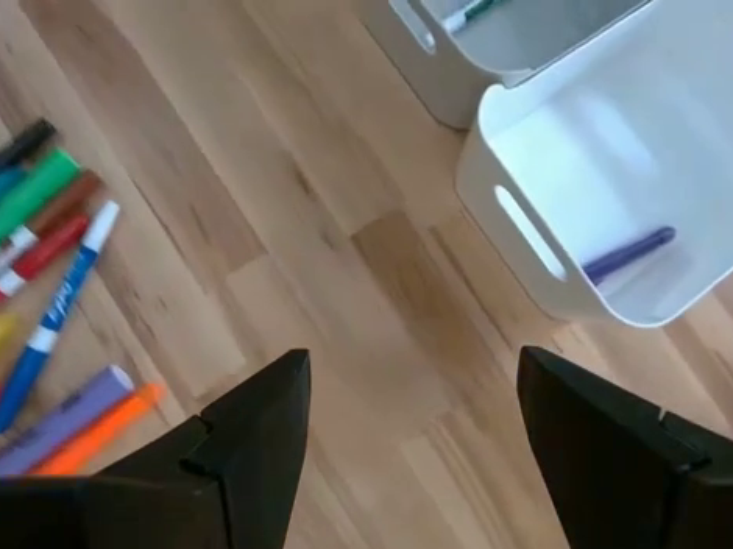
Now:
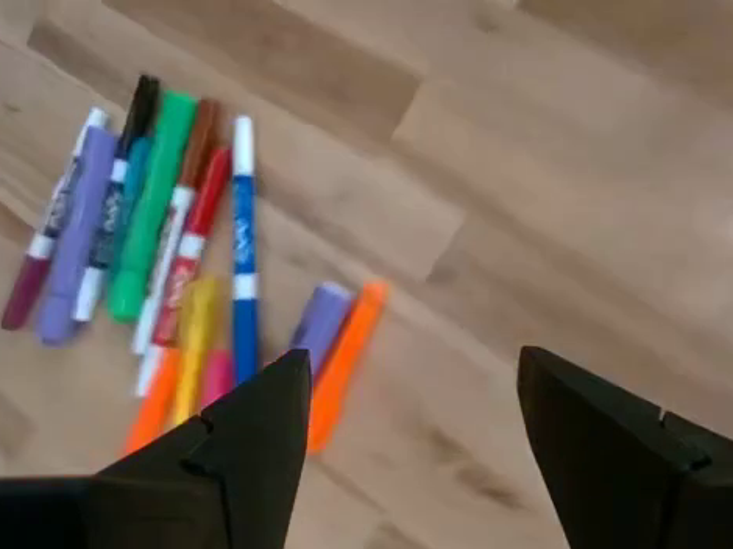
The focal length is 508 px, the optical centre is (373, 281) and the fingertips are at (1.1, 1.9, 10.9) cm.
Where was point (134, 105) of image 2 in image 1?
[22, 138]
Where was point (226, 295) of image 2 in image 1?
[22, 338]
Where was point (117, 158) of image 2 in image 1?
out of view
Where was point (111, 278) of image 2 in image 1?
out of view
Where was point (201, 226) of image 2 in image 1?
[28, 271]
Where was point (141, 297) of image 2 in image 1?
out of view
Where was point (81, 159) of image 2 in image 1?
out of view
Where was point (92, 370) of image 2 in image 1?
out of view
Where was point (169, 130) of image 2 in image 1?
[43, 177]
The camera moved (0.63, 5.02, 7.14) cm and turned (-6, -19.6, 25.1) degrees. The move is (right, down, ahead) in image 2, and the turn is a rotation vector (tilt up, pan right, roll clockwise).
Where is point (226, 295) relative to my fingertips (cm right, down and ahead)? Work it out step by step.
Match in image 1: (22, 338)
Lens distortion: small
With the camera's turn undone = (22, 338) rotated by (6, 19.6, -25.1) degrees = (271, 369)
Parallax in y = 369 - 295 = 74 px
Pixels from centre = 369 - 281 = 88 px
Depth = (focal length · move down - pixels from centre · move ahead) / parallax = (508 · 5.02 - 88 · 7.14) / 74 = (2550.16 - 628.32) / 74 = 1921.84 / 74 = 26.0 cm
Right of the camera = (x - centre x) · depth / focal length = (226 - 373) · 26.0 / 508 = -7.5 cm
Down from the camera = (y - centre y) · depth / focal length = (295 - 281) · 26.0 / 508 = 0.7 cm
Offset = (right, down, depth) - fingertips = (-7.5, 0.7, 26.0) - (1.1, 1.9, 10.9) = (-8.6, -1.2, 15.1) cm
Between the fingers? no
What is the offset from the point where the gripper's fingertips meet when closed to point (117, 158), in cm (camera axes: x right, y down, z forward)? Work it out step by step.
Match in image 1: out of view, so can't triangulate
Depth by eye ≈ 26.6 cm
Right of the camera = (x - centre x) · depth / focal length = (117 - 373) · 26.6 / 508 = -13.4 cm
Down from the camera = (y - centre y) · depth / focal length = (158 - 281) · 26.6 / 508 = -6.4 cm
Offset = (right, down, depth) - fingertips = (-13.4, -6.4, 26.6) - (1.1, 1.9, 10.9) = (-14.5, -8.3, 15.7) cm
Between the fingers? no
